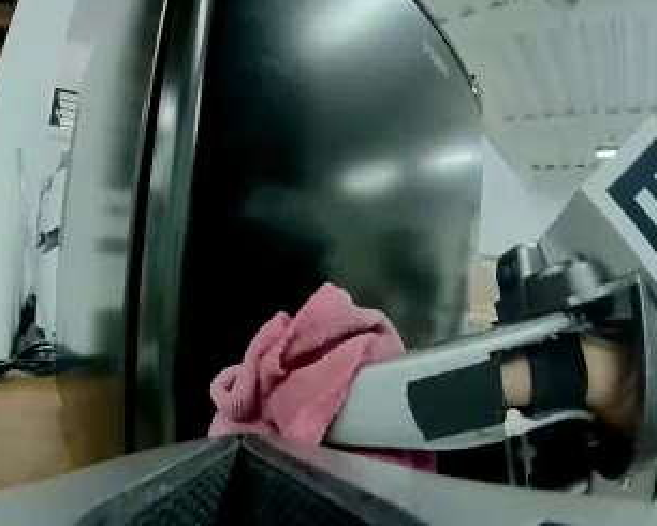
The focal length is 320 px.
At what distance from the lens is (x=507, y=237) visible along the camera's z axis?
5.343m

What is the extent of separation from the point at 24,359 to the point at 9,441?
0.214m

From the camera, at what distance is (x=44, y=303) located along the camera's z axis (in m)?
1.034

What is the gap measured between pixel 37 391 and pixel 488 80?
12.780 ft

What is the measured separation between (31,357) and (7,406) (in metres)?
0.134

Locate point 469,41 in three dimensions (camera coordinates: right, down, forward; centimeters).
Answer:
(112.8, -162.8, 222.1)

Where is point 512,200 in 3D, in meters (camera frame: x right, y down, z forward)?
(3.045, -1.014, 5.298)

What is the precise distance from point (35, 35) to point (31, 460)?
136.7 centimetres

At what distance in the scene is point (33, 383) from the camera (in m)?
0.346

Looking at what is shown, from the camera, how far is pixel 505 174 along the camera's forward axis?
5.334 metres

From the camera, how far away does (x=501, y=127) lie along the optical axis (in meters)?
3.784

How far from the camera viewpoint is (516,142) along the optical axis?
4.140 meters

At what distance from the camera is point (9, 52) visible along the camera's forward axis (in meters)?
0.649

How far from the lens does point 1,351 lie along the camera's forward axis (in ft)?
2.620

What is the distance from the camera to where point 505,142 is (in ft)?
13.415

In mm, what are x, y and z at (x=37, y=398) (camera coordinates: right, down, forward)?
(-390, 191, 308)
